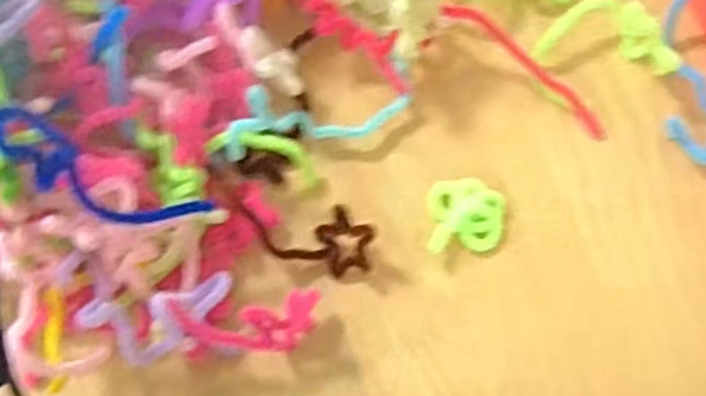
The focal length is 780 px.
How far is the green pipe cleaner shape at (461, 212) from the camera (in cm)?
43.6
